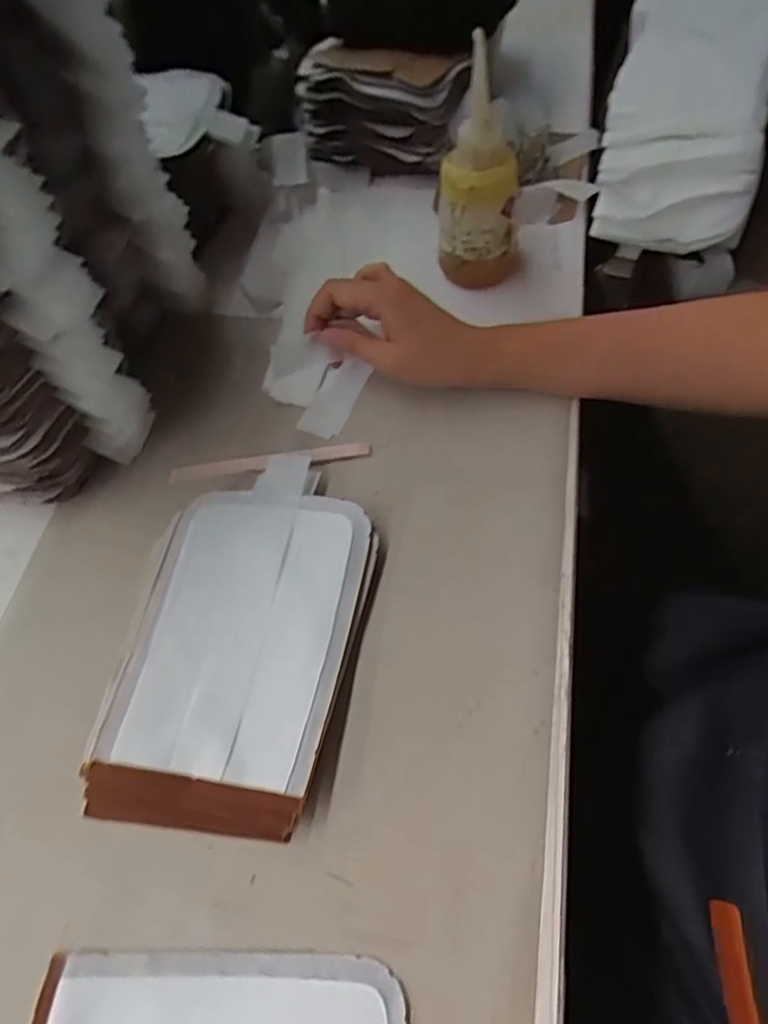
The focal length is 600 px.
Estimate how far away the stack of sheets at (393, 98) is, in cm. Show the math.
Edges: (295, 86), (468, 86)
Real size ≈ 16.8 cm
Apparent size = 468 − 295 = 173 px
Distance = focal length × real size ÷ apparent size = 600 × 16.8 ÷ 173 = 58.3 cm
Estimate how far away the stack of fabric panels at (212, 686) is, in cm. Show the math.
Edges: (283, 497), (179, 831)
Real size ≈ 21.4 cm
Apparent size = √((283 − 179)² + (831 − 497)²) = 350 px
Distance = focal length × real size ÷ apparent size = 600 × 21.4 ÷ 350 = 36.7 cm
